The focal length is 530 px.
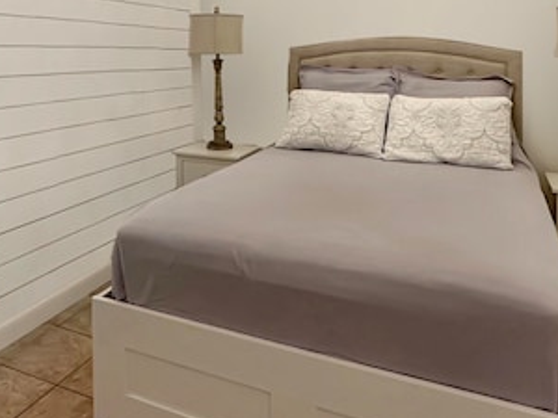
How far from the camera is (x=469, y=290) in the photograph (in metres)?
1.34

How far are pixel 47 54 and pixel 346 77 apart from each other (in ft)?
5.33

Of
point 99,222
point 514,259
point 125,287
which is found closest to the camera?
point 514,259

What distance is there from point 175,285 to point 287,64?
215 centimetres

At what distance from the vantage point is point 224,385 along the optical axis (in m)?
1.63

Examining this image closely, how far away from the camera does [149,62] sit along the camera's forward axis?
10.1 feet

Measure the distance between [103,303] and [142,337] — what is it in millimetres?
176

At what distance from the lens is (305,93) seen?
293cm

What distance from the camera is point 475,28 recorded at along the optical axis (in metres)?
3.00

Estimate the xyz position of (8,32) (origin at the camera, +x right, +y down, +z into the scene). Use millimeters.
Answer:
(-1142, -744, 2092)

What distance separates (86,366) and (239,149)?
163 centimetres

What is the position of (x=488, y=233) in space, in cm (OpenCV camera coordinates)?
(60, 6, 162)

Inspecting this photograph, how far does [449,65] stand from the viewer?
3044 mm

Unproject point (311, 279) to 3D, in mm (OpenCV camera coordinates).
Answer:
(81, 178, 1478)

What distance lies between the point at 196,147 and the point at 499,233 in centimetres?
219

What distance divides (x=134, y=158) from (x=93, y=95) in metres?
0.52

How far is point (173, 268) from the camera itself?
164 cm

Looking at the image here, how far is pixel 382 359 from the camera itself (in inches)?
56.6

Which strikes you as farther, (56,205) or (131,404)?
(56,205)

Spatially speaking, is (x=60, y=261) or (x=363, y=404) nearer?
(x=363, y=404)

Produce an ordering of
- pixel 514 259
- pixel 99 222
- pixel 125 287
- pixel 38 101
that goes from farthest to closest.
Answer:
1. pixel 99 222
2. pixel 38 101
3. pixel 125 287
4. pixel 514 259

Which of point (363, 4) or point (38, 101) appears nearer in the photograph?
point (38, 101)

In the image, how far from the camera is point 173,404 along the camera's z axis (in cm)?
172
